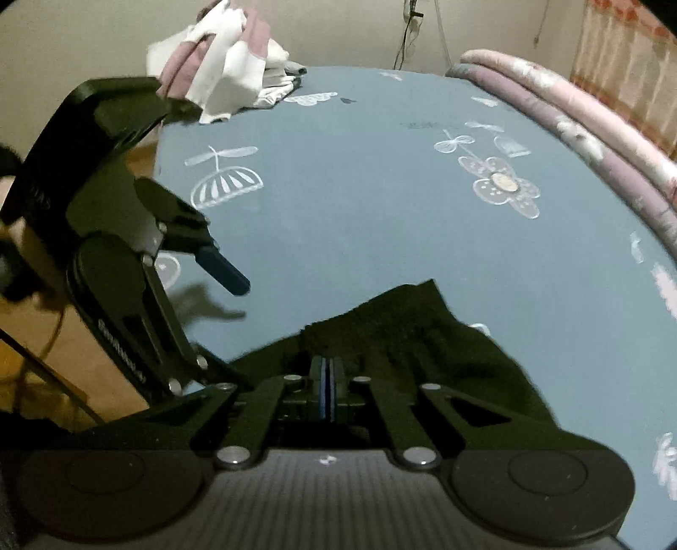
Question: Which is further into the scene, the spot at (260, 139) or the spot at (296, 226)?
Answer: The spot at (260, 139)

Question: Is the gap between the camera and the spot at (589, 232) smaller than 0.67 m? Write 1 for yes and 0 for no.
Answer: 1

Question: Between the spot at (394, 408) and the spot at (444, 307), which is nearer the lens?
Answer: The spot at (394, 408)

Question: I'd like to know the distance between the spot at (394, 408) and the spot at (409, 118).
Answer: 0.67 m

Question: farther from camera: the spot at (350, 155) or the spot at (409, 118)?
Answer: The spot at (409, 118)

